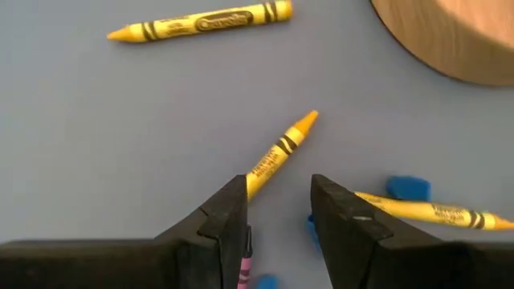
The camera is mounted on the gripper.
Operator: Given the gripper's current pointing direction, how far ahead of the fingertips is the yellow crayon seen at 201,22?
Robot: Approx. 5 cm.
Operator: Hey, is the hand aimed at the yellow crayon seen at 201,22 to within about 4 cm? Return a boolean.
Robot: False
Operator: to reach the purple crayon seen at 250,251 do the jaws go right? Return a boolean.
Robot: False
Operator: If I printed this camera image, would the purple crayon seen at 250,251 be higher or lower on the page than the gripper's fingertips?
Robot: Lower.
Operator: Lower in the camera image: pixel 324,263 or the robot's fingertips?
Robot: Pixel 324,263.
